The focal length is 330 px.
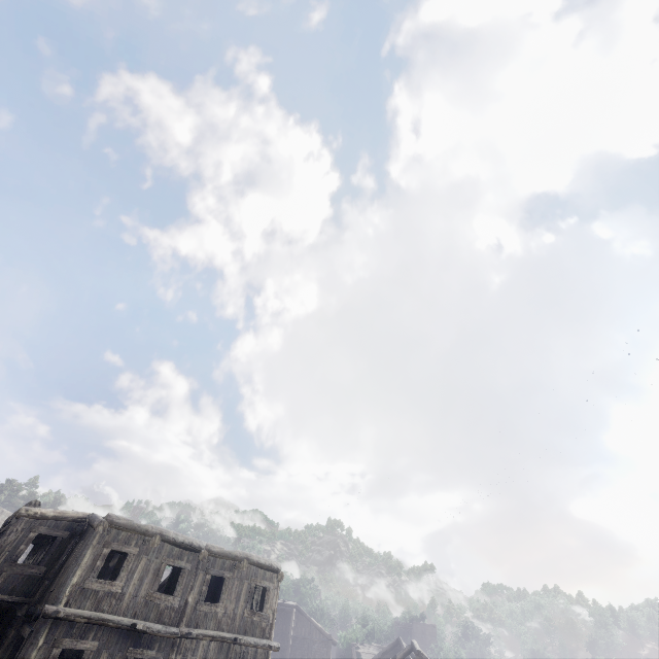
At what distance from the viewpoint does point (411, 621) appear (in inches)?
2557

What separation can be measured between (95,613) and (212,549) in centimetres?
456

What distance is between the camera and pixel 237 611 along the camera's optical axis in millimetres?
14625

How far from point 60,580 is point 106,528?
184 cm

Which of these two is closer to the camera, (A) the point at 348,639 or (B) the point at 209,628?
(B) the point at 209,628

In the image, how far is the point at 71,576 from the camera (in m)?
11.5

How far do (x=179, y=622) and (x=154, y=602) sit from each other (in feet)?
4.28

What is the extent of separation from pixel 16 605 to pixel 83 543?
9.47 feet

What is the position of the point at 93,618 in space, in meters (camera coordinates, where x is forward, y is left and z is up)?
(11.33, 8.12, -9.93)

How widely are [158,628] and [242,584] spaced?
379cm

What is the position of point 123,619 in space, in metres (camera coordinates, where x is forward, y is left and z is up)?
(11.88, 7.44, -10.45)

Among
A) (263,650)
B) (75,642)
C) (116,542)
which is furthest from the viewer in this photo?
(263,650)

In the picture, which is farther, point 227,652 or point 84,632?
point 227,652

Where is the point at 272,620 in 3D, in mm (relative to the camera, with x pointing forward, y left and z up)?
(15445, 2679, -13635)

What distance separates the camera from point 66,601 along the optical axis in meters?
11.2

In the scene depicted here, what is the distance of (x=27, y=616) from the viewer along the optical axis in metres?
11.6

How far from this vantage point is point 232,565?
15336 millimetres

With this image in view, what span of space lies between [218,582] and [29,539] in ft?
27.6

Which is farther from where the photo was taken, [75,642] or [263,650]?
[263,650]

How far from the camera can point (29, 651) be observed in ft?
33.2

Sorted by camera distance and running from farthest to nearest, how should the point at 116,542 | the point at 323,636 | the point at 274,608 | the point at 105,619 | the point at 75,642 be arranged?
the point at 323,636, the point at 274,608, the point at 116,542, the point at 105,619, the point at 75,642

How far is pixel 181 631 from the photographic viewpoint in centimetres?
1284

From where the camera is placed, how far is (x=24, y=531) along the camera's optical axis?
41.9ft
